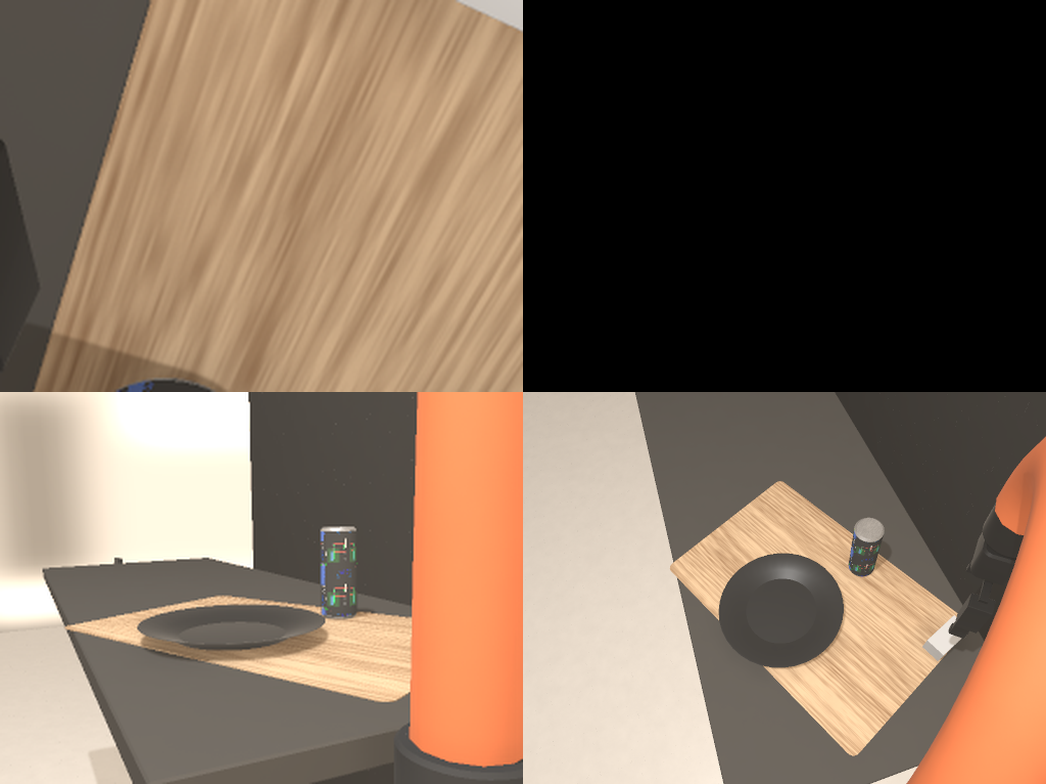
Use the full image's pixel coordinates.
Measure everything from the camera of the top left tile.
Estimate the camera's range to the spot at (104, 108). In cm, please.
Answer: ~26.6 centimeters
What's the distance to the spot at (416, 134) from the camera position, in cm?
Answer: ~26.1 centimeters
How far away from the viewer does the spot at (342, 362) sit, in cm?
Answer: ~31.5 centimeters
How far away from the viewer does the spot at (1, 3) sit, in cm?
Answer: ~25.0 centimeters
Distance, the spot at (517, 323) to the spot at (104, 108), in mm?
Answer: ~151 millimeters
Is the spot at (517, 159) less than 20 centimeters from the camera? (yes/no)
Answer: no
